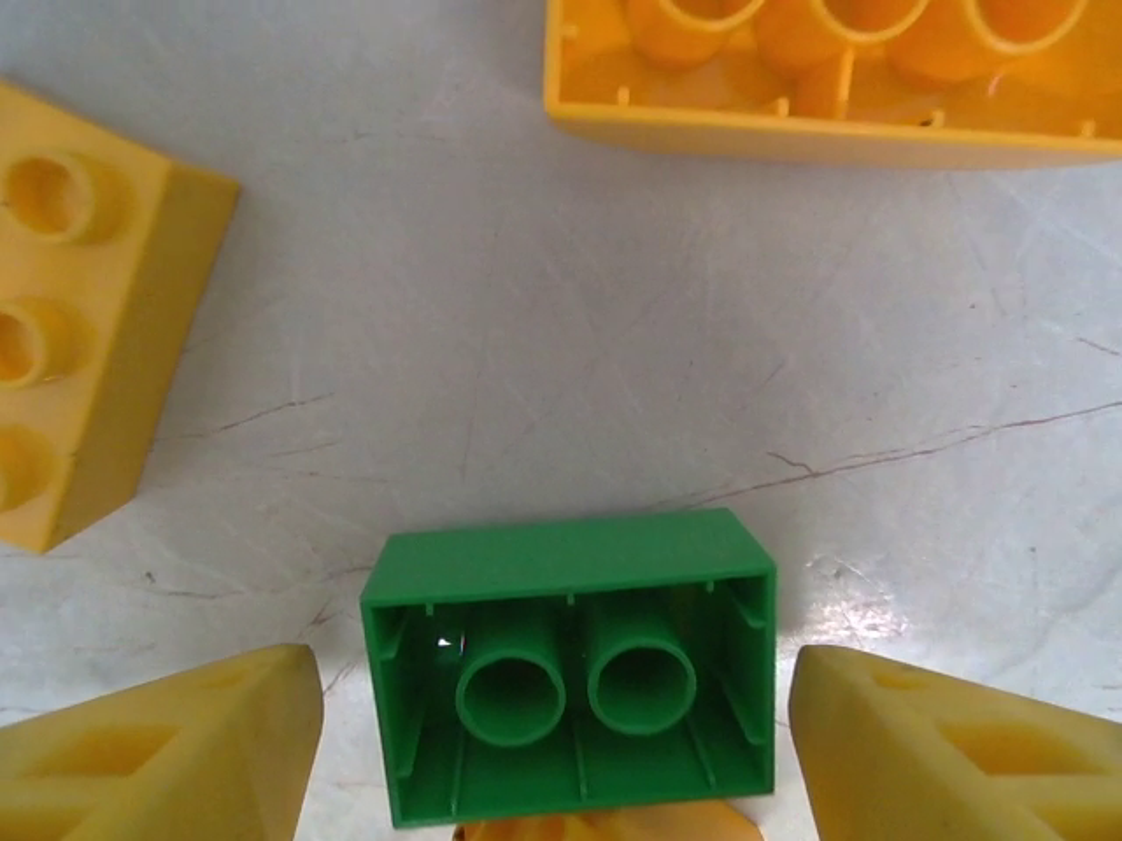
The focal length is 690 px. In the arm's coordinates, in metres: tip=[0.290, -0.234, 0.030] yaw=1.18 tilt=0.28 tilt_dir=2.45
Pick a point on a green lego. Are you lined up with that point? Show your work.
Green lego: pixel (481, 621)
Spot straight below the gripper: (556, 683)
Offset right in the image ≈ -0.010 m
Offset up in the image ≈ 0.011 m
Image right, in the arm's axes = (cos(yaw), sin(yaw)) = (cos(1.18), sin(1.18)) = (0.381, 0.925)
Image up, in the arm's axes = (-sin(yaw), cos(yaw)) = (-0.925, 0.381)
Move = offset right * image right + offset up * image up = -0.010 * (0.381, 0.925) + 0.011 * (-0.925, 0.381) = (-0.014, -0.005) m
Target = tip + move = (0.290, -0.234) + (-0.014, -0.005) = (0.276, -0.239) m
Distance to move = sqrt((-0.014)^2 + (-0.005)^2) = 0.015 m
Lined up (within 0.02 m)? 0.015 < 0.02, so yes
